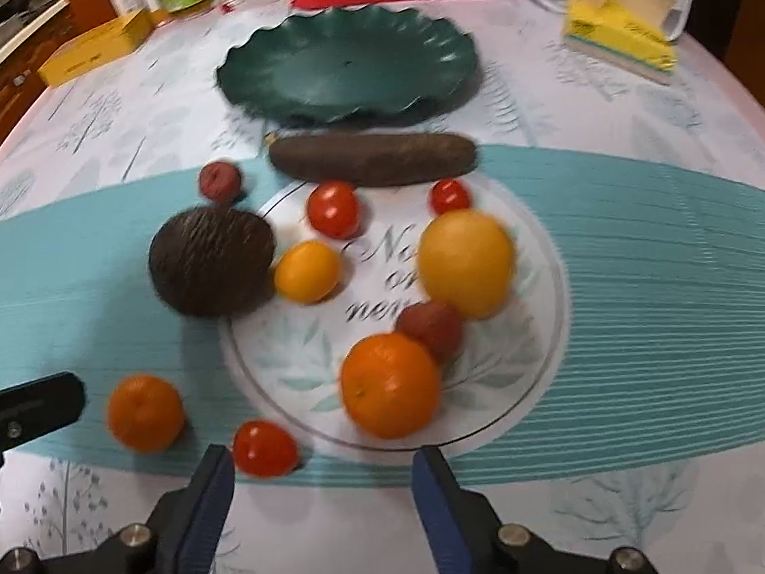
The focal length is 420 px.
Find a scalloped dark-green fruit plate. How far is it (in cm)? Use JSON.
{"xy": [334, 64], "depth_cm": 32.8}
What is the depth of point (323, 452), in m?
0.194
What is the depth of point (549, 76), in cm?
29.7
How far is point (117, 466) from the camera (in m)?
0.206
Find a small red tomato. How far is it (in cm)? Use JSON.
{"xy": [266, 449], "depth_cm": 17.8}
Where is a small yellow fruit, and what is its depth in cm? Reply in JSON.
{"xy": [466, 252], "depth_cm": 17.7}
